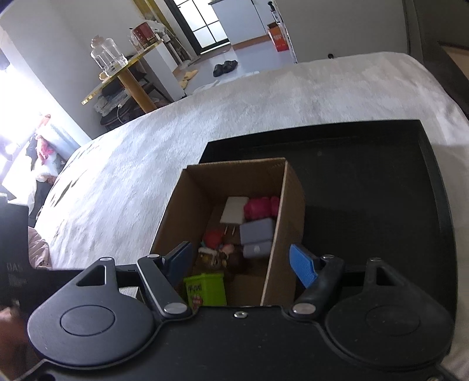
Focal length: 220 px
Q: Could you estimate how far the white charger is from the camera (centimetres)?
A: around 31 centimeters
Q: Check whether the width of the white charger is under 2 centimeters. Write 1 for yes and 0 for no.
A: 0
Q: Which one is closer to the lens, the green block at pixel (206, 288) or the black tray, in this image?
A: the green block
